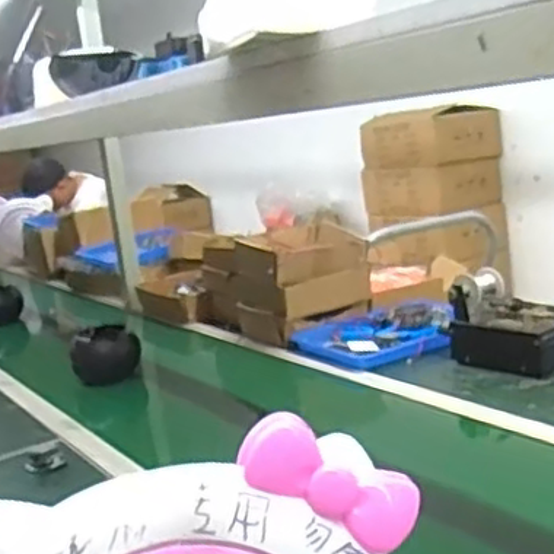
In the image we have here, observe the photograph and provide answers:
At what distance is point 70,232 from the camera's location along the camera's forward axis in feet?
9.142

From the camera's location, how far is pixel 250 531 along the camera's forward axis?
0.462 m

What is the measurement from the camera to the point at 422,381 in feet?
4.534

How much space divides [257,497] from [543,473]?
3.293 feet

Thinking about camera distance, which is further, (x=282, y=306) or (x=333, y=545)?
(x=282, y=306)

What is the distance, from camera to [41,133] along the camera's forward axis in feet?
4.063

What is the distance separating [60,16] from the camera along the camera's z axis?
7.035 feet

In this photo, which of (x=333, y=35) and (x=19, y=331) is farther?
(x=19, y=331)

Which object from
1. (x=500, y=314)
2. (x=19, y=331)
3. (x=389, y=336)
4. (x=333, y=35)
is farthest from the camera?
(x=19, y=331)

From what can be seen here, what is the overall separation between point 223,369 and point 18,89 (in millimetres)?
769

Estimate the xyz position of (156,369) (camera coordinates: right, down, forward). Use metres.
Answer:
(-0.328, 0.253, 2.370)

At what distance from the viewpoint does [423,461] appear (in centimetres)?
151.8

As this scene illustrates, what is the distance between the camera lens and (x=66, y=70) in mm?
1264

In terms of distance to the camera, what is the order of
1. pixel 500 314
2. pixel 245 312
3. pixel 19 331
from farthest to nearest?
pixel 19 331, pixel 245 312, pixel 500 314

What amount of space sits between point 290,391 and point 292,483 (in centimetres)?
128.1

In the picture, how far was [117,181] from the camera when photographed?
7.198ft

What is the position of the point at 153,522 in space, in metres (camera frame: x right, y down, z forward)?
(-0.065, 0.130, 0.460)

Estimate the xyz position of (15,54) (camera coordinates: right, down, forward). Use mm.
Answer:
(-466, -396, 1544)

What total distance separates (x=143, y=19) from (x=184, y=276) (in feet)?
2.370

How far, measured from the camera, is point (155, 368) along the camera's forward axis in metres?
2.368

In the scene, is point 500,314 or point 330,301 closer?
point 500,314

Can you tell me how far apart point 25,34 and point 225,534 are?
1295mm

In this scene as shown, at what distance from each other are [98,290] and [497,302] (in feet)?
4.978
